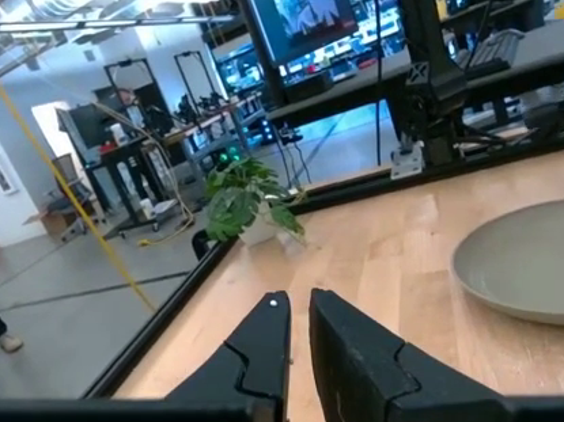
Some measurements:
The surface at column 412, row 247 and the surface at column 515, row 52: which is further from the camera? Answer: The surface at column 515, row 52
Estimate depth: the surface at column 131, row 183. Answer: 178.8 inches
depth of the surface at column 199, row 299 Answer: 25.0 inches
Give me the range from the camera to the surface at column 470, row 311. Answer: 15.9 inches
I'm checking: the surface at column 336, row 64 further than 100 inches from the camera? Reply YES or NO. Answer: NO
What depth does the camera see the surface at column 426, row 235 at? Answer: 22.7 inches
